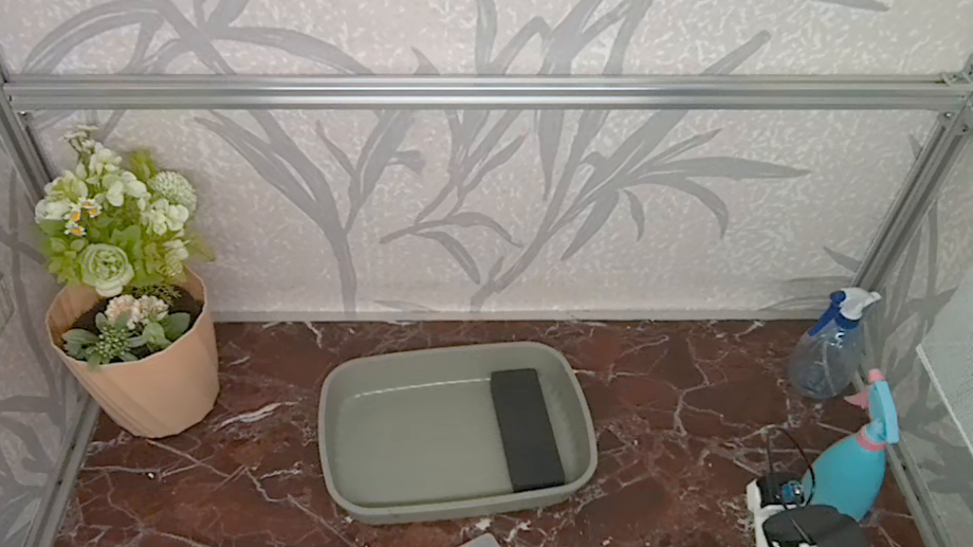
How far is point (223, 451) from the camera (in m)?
1.077
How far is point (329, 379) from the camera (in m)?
1.074
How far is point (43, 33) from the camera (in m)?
0.923
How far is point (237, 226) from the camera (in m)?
1.143
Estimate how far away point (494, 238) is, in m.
1.164
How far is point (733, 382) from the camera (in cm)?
116.3
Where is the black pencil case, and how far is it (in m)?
(525, 424), 1.093 m
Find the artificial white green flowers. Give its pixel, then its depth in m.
(115, 233), 0.924 m
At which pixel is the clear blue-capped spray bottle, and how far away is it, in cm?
(823, 364), 116.4 cm
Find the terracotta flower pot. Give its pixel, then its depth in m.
(158, 394), 0.979 m
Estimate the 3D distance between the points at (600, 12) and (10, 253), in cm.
80.4
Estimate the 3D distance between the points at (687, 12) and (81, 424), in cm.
99.4
